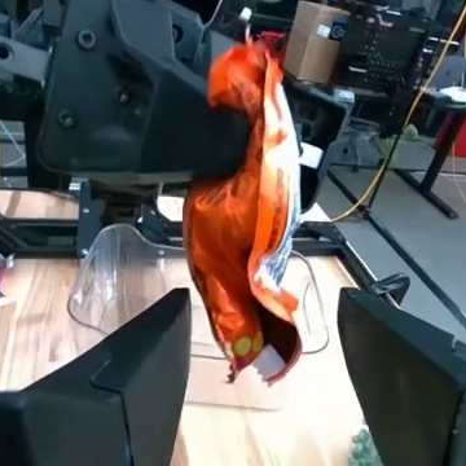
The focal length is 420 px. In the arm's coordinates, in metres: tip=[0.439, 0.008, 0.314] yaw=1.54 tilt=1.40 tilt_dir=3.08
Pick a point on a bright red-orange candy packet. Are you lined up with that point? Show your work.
Bright red-orange candy packet: pixel (247, 221)
Going straight down, the gripper lands at: (273, 304)
Gap right in the picture: about -0.012 m
Gap up in the picture: about 0.000 m
Picture right, in the arm's axes = (cos(yaw), sin(yaw)) = (cos(1.54), sin(1.54)) = (0.031, 1.000)
Picture up, in the arm's axes = (-sin(yaw), cos(yaw)) = (-1.000, 0.031)
Move = gap right * picture right + gap up * picture up = -0.012 * (0.031, 1.000) + 0.000 * (-1.000, 0.031) = (0.000, -0.012) m
New position = tip + move = (0.439, 0.008) + (0.000, -0.012) = (0.439, -0.004) m
Length of the move = sqrt(0.000^2 + (-0.012)^2) = 0.012 m
Lined up (within 0.02 m)? 0.012 < 0.02, so yes
